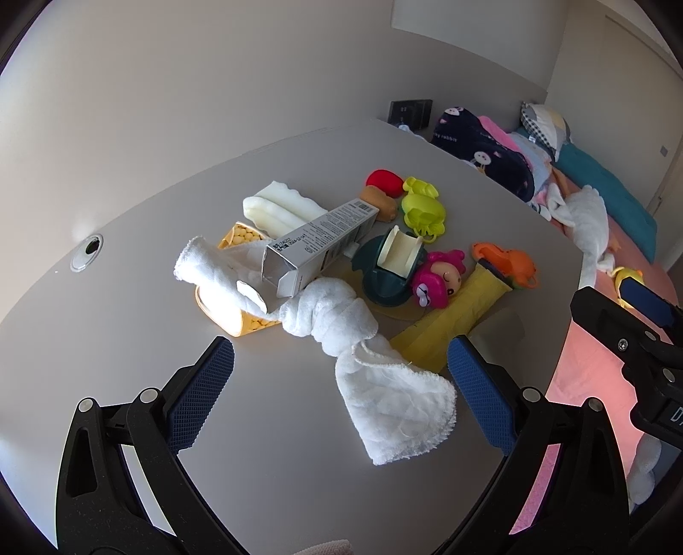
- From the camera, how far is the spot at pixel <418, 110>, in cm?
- approx. 56.1 cm
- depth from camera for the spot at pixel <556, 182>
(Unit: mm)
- approx. 1088 mm
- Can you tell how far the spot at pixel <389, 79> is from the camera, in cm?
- approx. 44.4 cm
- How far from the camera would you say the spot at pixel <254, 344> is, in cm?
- approx. 19.1 cm
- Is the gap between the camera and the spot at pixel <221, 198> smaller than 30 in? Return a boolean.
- true
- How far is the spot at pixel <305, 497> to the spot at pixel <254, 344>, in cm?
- approx. 12.1 cm
